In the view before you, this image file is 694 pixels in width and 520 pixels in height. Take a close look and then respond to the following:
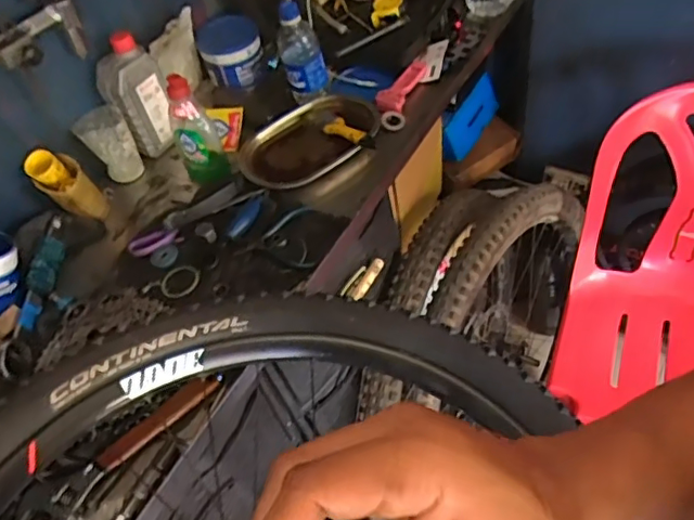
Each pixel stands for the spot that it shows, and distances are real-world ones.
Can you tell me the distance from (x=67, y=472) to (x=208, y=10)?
76.6cm

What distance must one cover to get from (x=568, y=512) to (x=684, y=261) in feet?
3.46

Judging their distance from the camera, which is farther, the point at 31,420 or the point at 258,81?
the point at 258,81

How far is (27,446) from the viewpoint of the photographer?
582 millimetres

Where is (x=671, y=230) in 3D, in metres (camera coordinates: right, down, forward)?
(0.607, -0.056, 1.091)

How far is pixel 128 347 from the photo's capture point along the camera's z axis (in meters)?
0.63

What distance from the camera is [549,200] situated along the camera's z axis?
109.5 centimetres

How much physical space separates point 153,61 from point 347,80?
0.30 meters

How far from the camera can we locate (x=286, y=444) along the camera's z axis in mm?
866

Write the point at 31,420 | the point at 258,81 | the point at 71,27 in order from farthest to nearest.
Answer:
the point at 258,81 → the point at 71,27 → the point at 31,420

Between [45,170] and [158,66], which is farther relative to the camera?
[158,66]

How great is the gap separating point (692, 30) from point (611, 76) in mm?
175

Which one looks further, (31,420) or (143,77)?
(143,77)

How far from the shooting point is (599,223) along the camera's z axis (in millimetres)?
1149

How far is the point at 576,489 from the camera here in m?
0.24

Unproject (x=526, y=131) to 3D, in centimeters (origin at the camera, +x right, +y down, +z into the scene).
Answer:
(41.7, -29.8, 137.9)

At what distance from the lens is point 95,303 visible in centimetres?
80.2

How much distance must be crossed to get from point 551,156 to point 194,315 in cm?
108.9

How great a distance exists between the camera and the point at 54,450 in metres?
0.59

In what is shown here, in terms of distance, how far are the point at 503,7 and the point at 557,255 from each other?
0.57m

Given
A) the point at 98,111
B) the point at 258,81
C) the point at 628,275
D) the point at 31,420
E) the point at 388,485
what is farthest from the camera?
the point at 628,275

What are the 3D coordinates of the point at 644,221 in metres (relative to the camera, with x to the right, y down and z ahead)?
(0.649, -0.084, 1.276)

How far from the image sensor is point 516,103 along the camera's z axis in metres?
1.38
